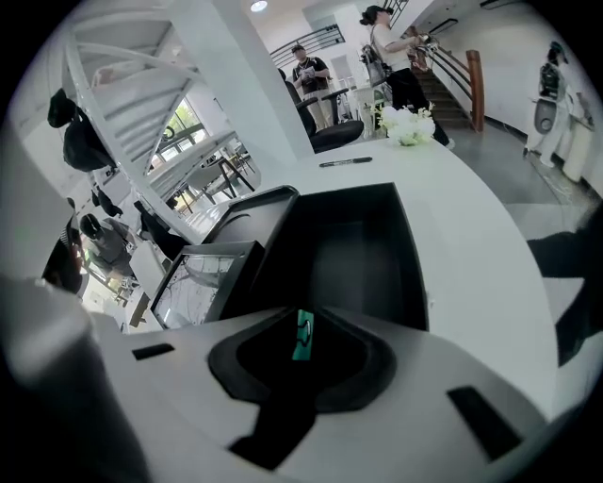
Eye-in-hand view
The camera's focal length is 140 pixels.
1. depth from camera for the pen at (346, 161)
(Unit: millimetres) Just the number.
340
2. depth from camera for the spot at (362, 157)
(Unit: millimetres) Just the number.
334
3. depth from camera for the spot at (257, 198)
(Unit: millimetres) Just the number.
199
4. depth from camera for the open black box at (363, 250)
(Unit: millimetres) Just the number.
159
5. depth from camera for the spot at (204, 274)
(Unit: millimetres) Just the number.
115
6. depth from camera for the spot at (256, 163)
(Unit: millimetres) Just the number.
612
